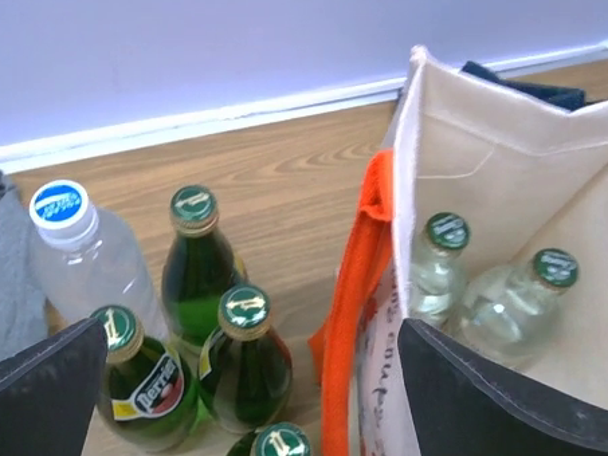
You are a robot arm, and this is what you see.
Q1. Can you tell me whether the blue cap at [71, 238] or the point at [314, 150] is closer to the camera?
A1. the blue cap at [71, 238]

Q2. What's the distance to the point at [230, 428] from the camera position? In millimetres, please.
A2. 381 mm

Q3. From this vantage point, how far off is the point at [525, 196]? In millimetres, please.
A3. 322 mm

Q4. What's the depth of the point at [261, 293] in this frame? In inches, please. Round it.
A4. 11 in

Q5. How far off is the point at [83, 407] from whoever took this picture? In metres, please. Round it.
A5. 0.13 m

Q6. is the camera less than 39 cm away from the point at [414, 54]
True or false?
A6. true

